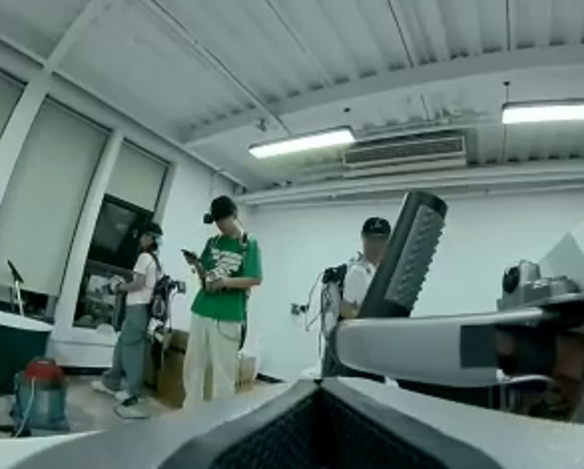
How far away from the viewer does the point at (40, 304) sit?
2.58 m
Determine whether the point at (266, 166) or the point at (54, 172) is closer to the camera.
the point at (54, 172)
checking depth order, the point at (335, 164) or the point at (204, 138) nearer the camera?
the point at (204, 138)
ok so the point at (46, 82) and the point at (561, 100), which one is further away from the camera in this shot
the point at (46, 82)
